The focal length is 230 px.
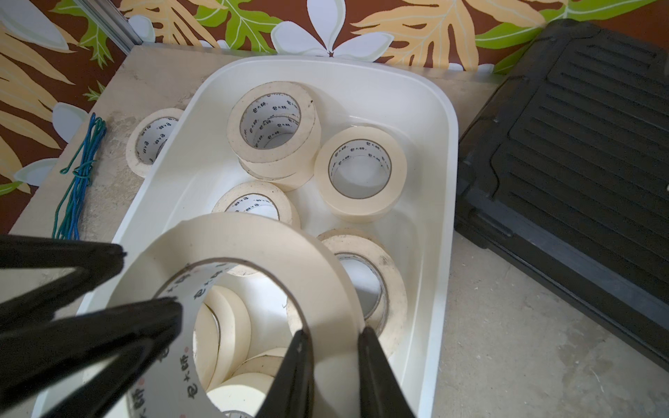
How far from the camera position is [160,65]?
47.5 centimetres

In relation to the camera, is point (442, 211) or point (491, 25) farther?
point (491, 25)

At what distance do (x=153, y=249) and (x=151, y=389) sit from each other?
0.057m

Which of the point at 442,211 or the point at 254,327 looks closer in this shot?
the point at 442,211

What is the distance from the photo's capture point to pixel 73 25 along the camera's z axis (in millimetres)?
455

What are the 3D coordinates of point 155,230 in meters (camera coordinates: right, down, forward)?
(-0.212, 0.025, 0.282)

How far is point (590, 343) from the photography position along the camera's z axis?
24.3 cm

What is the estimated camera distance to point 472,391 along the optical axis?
24.4 centimetres

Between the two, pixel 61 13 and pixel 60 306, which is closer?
pixel 60 306

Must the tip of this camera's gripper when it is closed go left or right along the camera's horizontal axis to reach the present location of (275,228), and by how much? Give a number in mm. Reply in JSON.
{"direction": "left", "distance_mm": 24}

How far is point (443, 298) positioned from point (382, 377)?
0.146 metres

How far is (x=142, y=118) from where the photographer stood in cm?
43.3

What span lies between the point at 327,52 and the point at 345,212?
0.322m

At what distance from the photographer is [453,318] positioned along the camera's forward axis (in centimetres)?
26.7

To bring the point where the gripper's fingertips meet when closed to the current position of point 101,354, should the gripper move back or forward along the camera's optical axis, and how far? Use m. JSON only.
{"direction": "back", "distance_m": 0.028}

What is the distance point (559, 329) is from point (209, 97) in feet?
1.600

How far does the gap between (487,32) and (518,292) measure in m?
0.337

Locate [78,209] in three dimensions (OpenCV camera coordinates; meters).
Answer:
(-0.404, 0.002, 0.373)

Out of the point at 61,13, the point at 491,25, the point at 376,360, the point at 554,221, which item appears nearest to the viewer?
the point at 376,360

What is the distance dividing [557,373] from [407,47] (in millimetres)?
450

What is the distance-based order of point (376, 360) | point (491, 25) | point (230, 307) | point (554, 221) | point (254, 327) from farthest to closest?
point (491, 25), point (254, 327), point (230, 307), point (554, 221), point (376, 360)

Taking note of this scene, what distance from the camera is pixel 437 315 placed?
18.8 cm

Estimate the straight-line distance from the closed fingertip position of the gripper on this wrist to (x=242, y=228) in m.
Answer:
0.057

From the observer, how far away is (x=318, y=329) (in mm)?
86

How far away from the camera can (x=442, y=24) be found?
350mm

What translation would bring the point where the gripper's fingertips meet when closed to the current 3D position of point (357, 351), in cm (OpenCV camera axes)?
(0.8, -0.3, -1.2)

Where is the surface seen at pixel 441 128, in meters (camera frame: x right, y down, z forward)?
(0.119, -0.081, 0.255)
